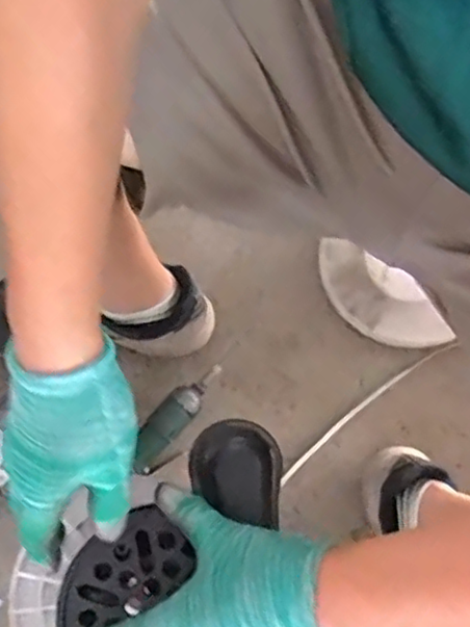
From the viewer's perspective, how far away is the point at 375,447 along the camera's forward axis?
778 millimetres

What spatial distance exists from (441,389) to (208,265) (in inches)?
12.42

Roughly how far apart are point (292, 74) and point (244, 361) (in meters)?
0.411

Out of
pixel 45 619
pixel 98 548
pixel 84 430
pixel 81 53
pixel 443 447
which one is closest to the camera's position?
pixel 81 53

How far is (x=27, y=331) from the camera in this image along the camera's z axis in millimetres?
361

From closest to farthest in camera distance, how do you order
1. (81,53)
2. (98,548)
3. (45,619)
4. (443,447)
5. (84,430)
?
(81,53) < (84,430) < (98,548) < (45,619) < (443,447)

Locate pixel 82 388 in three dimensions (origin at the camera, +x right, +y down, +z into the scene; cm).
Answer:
(-8.4, 4.1, 36.2)

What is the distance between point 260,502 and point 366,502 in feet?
0.948

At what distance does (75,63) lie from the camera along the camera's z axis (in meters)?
0.316

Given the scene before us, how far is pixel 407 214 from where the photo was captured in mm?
454

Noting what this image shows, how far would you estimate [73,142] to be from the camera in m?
0.330

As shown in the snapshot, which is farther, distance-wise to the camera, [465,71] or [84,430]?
[84,430]

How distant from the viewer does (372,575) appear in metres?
0.361

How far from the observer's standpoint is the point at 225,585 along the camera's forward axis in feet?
1.280

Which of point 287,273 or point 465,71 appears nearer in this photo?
point 465,71

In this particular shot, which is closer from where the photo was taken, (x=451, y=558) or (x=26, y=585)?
(x=451, y=558)

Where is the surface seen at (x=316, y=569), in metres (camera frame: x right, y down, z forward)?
(0.046, 0.146, 0.378)

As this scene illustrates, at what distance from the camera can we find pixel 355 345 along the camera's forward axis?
0.813 meters

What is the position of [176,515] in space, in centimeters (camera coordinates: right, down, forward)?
(-3.9, 13.3, 43.5)

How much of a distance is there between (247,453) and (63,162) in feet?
0.946

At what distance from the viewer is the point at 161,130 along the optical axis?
0.463 m

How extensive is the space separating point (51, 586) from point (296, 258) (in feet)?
1.559

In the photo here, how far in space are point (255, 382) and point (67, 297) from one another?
0.471m
